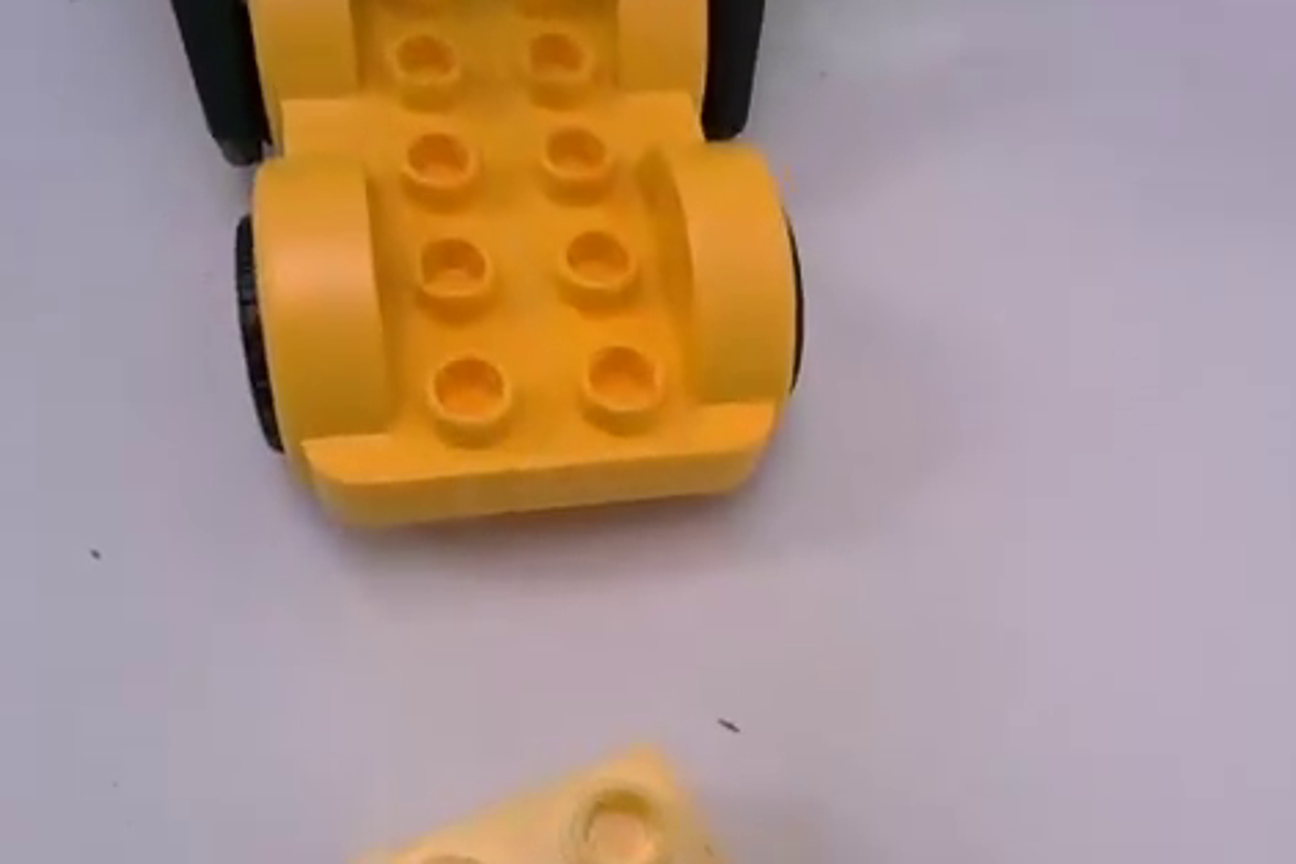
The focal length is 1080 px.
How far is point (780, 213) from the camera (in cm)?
11.7
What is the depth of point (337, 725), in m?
0.12
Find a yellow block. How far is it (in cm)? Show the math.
Location: (526, 287)
Opposite edges: (254, 222), (779, 205)
Apparent size = √((779 − 254)² + (222 − 205)²) = 525 px
Actual size ≈ 5.5 cm
Distance = focal length × actual size ÷ apparent size = 1080 × 5.5 ÷ 525 = 11.3 cm
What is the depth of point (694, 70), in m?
0.14
